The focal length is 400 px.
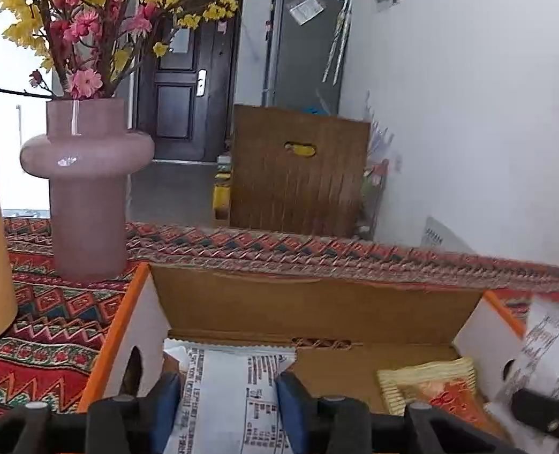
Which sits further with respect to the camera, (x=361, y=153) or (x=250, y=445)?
(x=361, y=153)

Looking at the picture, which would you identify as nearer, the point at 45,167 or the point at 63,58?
the point at 63,58

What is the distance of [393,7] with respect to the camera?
1933 millimetres

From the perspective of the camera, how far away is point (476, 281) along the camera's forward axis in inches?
22.20

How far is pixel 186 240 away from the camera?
55.6 cm

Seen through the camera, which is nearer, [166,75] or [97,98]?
[97,98]

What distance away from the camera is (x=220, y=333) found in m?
0.34

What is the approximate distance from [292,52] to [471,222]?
207.0cm

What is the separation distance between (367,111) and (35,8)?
228.9 centimetres

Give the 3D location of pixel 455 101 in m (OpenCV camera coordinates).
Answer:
(0.686, -0.498, 1.399)

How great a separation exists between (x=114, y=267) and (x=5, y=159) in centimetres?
262.4

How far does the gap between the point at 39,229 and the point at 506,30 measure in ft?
4.54

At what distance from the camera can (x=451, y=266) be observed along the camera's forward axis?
605mm

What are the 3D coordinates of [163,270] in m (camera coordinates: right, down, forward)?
(-0.094, 0.035, 0.316)

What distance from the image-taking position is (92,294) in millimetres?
379

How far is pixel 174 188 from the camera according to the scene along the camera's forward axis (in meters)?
3.53

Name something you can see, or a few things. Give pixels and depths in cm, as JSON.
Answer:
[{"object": "flat white snack packet", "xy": [224, 434], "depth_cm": 11.5}, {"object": "open cardboard box", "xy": [315, 295], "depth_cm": 34.0}]

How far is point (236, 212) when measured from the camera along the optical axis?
3.816 ft
